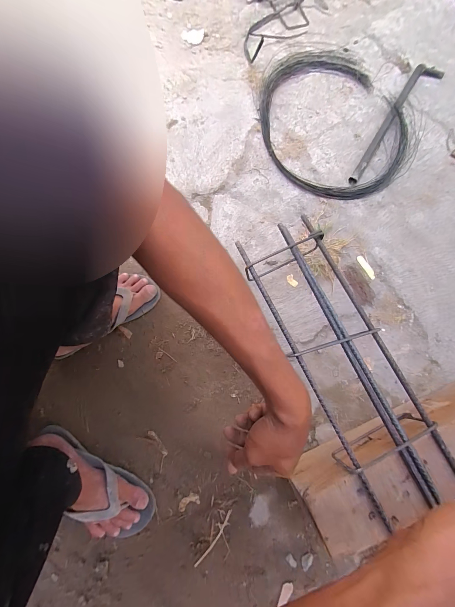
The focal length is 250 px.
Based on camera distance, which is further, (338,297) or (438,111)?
(438,111)

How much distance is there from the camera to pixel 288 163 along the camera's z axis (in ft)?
2.149

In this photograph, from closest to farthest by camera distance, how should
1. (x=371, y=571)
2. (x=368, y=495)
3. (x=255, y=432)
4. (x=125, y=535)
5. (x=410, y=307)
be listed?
(x=371, y=571) < (x=255, y=432) < (x=368, y=495) < (x=125, y=535) < (x=410, y=307)

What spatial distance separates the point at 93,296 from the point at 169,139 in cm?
49.0

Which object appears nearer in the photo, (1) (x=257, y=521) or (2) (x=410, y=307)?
(1) (x=257, y=521)

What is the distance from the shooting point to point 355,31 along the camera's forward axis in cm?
77.1

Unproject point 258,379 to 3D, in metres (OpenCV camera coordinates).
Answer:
(0.030, 0.074, 0.243)

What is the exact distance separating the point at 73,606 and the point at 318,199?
0.971m

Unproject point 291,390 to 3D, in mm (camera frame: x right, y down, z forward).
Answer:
(62, 85, 244)

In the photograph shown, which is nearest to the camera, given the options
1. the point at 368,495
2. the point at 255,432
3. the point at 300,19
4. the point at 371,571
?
the point at 371,571

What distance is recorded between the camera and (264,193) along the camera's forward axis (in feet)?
2.091

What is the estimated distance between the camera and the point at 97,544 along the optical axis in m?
0.473

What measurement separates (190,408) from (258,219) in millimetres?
459

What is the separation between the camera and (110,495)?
1.452 feet

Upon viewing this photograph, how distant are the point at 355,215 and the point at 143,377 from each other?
625 millimetres

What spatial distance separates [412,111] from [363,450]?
0.858m

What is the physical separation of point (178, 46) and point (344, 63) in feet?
1.574

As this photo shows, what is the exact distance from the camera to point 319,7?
0.811m

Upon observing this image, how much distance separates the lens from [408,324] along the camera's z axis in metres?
0.555

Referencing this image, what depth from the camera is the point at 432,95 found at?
711 mm

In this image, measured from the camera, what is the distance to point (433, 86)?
2.359ft

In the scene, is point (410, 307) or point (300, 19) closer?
point (410, 307)

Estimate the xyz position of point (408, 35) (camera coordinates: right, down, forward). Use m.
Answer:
(0.532, -0.789, 0.759)
